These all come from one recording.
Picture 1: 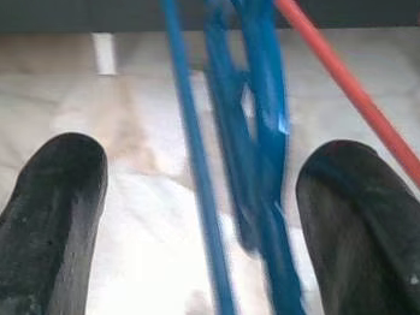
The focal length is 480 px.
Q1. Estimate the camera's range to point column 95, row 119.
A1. 0.986 metres

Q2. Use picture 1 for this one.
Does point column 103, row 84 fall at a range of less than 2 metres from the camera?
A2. yep

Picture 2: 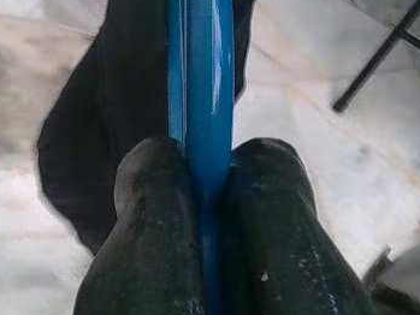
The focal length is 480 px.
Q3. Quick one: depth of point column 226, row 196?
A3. 0.083 metres

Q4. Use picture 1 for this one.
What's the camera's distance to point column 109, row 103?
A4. 1.014 metres

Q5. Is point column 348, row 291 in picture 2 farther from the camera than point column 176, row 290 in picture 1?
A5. nope

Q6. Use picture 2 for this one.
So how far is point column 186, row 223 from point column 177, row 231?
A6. 0.003 metres

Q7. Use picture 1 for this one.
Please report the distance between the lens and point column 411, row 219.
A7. 0.073 metres

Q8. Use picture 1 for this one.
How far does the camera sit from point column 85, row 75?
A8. 1.053 metres

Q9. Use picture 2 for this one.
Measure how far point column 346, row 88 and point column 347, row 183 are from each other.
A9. 0.204 metres

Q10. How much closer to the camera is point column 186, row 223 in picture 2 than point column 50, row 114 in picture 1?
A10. 0.914 metres

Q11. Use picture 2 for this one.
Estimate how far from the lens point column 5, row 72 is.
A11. 0.881 metres

